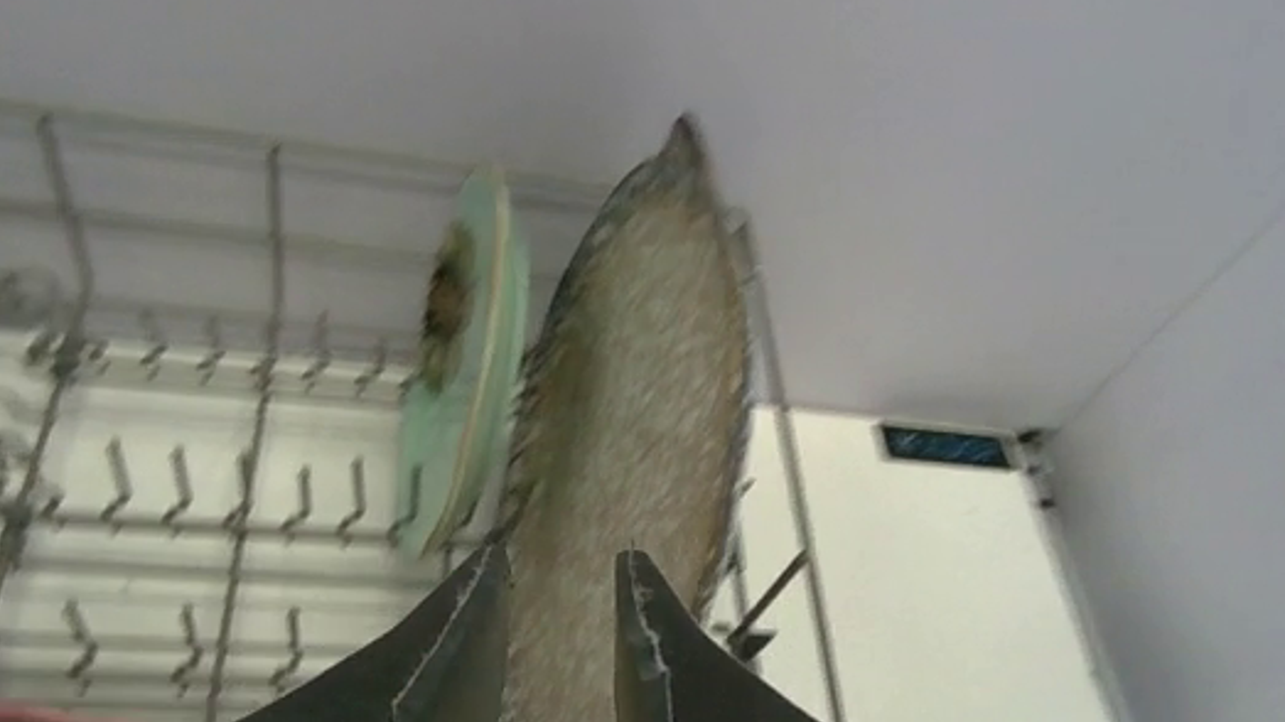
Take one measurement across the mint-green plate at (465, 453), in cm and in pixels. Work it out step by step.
Actual size ≈ 16.9 cm
Opposite edges: (434, 549), (497, 171)
Size in the image = √((497 − 434)² + (549 − 171)²) = 383 px
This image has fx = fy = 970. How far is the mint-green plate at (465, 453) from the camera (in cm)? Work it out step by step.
Depth = focal length × actual size / size in the image = 970 × 16.9 / 383 = 42.8 cm
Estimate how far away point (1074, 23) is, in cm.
46.6
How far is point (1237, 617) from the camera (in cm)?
58.1
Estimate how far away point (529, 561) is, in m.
0.486
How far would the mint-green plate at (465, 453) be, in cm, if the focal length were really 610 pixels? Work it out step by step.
Depth = focal length × actual size / size in the image = 610 × 16.9 / 383 = 26.9 cm
